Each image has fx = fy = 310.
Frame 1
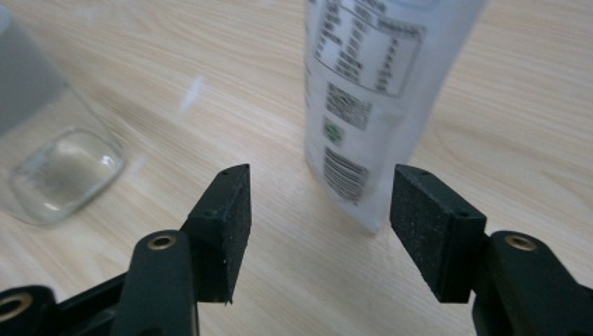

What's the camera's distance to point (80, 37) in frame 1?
0.307 m.
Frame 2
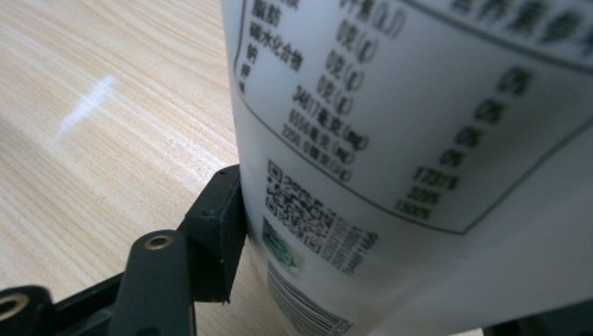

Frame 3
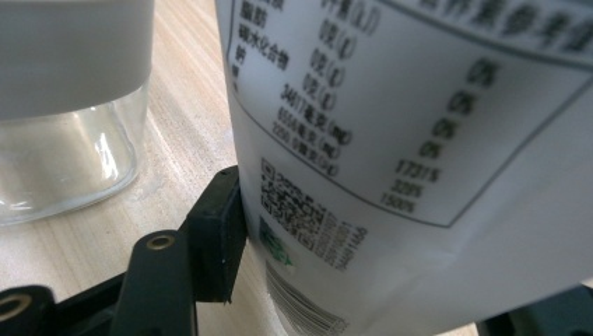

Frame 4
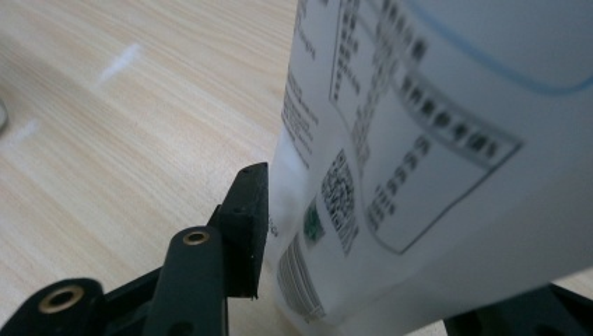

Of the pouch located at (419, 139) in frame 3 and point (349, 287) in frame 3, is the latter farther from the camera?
Yes.
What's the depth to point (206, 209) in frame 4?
0.147 m.
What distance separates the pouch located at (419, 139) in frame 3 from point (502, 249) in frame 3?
0.022 m.
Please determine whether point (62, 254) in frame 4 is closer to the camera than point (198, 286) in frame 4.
No.
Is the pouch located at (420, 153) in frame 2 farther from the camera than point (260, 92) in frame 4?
No.
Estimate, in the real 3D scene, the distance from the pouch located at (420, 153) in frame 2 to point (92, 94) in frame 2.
0.183 m.
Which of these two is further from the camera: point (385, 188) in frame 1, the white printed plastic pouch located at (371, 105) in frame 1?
Point (385, 188) in frame 1.
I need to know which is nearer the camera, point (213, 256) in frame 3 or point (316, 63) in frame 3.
Point (316, 63) in frame 3.
